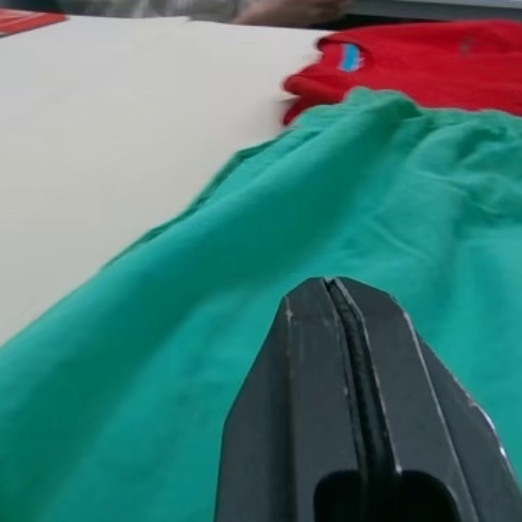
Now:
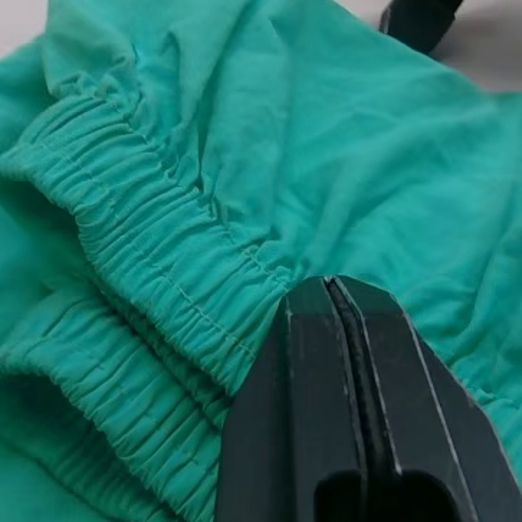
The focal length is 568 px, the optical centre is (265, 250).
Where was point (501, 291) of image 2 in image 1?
out of view
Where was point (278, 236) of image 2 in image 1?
out of view
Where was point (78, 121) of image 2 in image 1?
out of view
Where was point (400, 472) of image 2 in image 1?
on the gripper
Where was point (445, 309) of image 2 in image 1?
out of view
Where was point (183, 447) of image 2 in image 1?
out of view
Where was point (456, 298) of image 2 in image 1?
out of view
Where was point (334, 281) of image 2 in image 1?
on the gripper
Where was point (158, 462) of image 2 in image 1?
out of view
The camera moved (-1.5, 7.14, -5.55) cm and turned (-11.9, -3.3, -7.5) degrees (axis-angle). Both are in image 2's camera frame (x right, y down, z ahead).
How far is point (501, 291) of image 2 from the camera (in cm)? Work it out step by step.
In image 1: out of view, so can't triangulate
Depth by eye ≈ 10.6 cm
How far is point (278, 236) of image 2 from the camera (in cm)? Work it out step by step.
In image 1: out of view, so can't triangulate
Depth by eye ≈ 11.2 cm
